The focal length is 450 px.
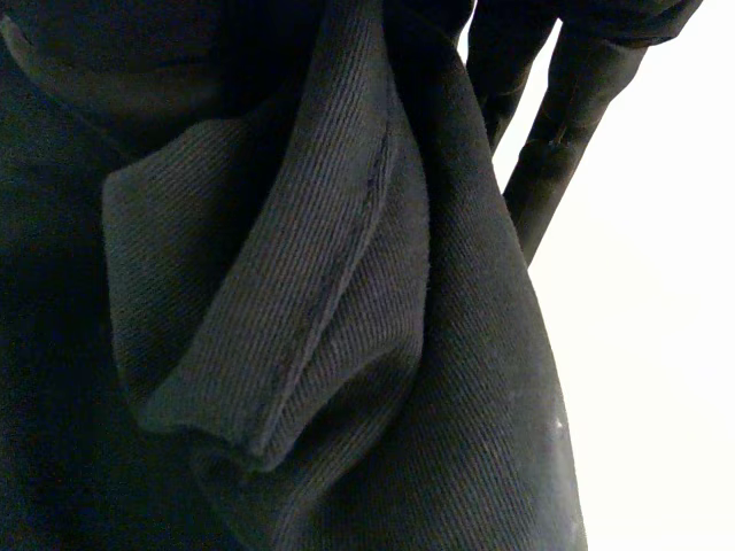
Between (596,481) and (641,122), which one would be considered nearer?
(596,481)

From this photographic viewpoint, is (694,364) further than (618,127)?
No

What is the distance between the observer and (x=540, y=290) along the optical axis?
49.2 centimetres

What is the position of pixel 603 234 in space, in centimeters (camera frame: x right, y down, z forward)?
(27.0, -4.2, 50.7)

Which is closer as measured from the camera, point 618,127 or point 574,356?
point 574,356

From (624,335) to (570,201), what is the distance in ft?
0.53

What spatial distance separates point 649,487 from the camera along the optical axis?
0.42m

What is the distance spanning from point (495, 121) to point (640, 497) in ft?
1.47

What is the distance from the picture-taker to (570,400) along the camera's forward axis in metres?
0.45

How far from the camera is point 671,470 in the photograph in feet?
1.39

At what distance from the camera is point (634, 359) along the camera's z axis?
1.508 feet

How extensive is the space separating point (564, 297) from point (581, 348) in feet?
0.18

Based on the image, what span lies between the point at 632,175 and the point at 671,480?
1.080ft

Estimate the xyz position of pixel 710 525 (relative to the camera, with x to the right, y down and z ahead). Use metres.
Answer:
(0.314, 0.230, 0.407)

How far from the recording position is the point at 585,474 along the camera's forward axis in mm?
428

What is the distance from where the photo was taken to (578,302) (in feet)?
1.59

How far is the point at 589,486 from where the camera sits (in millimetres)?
425

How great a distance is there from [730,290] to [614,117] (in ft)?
0.78

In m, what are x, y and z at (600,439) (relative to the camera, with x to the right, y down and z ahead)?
(0.231, 0.163, 0.438)

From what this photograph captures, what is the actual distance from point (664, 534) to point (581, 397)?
0.13m

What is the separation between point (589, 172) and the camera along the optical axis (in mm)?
534
